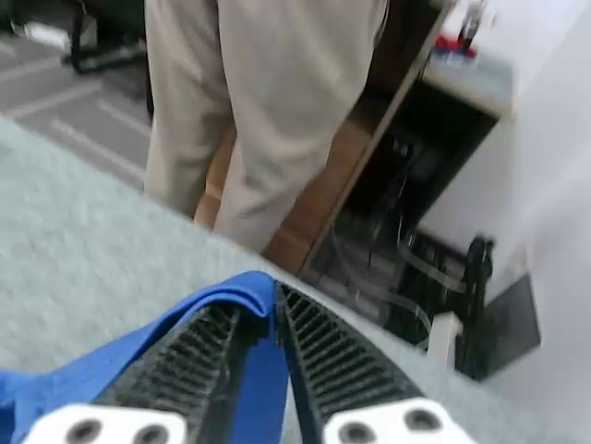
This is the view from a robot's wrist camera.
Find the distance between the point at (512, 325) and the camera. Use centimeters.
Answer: Close to 91.3 centimeters.
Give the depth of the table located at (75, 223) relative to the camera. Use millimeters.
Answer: That's 408 millimeters.
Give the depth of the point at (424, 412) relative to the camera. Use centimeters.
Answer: It's 7.7 centimeters away.
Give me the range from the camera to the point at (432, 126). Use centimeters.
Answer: 114.6 centimeters, roughly.
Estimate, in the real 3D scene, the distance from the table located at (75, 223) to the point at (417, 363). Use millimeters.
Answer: About 361 millimeters.
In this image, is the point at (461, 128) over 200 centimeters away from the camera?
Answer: no
